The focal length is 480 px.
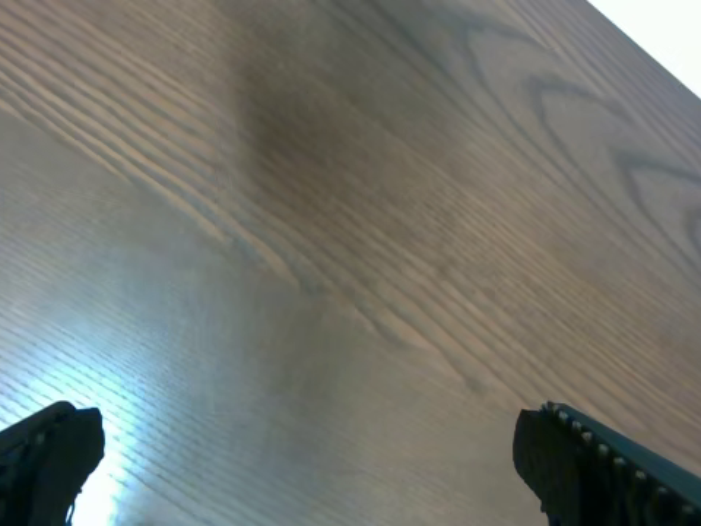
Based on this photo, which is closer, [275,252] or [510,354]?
[275,252]

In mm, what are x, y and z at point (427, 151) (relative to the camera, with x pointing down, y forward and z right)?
(-90, 390, 61)

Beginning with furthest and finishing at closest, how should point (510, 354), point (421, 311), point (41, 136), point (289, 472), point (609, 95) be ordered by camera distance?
point (609, 95)
point (510, 354)
point (421, 311)
point (289, 472)
point (41, 136)

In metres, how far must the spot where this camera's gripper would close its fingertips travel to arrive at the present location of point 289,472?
0.289

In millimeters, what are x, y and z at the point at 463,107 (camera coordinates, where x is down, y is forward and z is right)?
(-129, 401, 93)

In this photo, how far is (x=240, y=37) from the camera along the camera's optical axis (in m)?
0.344

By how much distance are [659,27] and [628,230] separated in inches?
7.01

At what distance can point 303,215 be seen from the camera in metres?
0.357

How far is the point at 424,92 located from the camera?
15.35 inches

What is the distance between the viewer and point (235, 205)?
342 millimetres

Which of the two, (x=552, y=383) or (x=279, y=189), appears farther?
(x=552, y=383)

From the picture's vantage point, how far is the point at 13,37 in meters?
0.296

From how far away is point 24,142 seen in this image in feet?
0.977

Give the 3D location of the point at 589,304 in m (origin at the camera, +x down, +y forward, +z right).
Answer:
(0.037, 0.439, 0.211)

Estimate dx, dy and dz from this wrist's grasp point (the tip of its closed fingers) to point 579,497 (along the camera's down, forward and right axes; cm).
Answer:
(0.5, -1.5, 4.6)

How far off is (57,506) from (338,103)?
336 millimetres

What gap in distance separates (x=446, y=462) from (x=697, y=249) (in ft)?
1.049

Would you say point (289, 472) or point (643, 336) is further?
point (643, 336)

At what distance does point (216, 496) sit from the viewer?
0.336 metres

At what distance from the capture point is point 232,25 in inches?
13.47

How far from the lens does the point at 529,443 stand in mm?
94

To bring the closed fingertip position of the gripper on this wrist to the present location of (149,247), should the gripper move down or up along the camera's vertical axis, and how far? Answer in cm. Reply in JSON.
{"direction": "up", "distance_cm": 4.5}

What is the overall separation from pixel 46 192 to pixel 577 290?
0.432 meters

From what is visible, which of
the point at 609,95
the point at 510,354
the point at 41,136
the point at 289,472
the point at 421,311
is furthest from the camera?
the point at 609,95

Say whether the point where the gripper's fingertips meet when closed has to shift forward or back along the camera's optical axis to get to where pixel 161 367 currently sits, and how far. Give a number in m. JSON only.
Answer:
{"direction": "forward", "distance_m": 0.230}

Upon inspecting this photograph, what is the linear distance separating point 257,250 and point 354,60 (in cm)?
16.7

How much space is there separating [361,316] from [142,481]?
0.647ft
